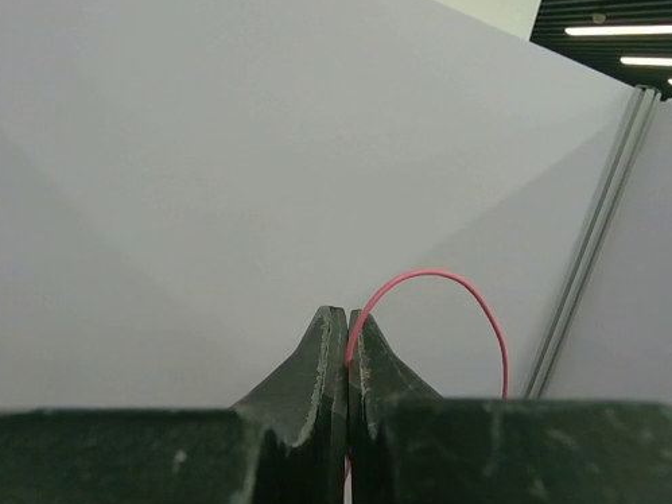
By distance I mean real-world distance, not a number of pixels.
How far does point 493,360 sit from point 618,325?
0.722 feet

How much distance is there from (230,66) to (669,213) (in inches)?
27.88

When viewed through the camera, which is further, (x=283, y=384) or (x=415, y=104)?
(x=415, y=104)

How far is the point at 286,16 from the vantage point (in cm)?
62.3

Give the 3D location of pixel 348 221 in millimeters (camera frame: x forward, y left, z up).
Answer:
(736, -17, 42)

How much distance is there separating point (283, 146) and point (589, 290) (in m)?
0.623

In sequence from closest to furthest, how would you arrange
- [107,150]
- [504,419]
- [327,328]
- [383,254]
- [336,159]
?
[504,419], [327,328], [107,150], [336,159], [383,254]

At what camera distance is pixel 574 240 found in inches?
36.97

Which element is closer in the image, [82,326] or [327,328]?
[327,328]

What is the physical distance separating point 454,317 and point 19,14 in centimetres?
70.3

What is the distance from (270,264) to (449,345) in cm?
36.3

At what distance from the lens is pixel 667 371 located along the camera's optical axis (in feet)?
2.603

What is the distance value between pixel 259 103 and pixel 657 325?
69.6cm

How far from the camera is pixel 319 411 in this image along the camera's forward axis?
78 mm

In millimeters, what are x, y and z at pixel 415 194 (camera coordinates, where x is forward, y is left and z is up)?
(769, -116, 83)

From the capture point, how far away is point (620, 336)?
0.871m

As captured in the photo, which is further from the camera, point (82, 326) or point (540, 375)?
point (540, 375)

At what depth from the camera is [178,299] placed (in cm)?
67.0

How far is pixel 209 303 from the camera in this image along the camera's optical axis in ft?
2.259

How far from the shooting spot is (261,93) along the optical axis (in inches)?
25.06

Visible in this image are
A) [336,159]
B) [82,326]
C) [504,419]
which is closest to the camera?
[504,419]

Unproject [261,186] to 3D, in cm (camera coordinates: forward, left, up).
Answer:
(67.0, 9.3, 8.2)

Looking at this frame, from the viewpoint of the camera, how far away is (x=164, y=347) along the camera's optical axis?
26.85 inches
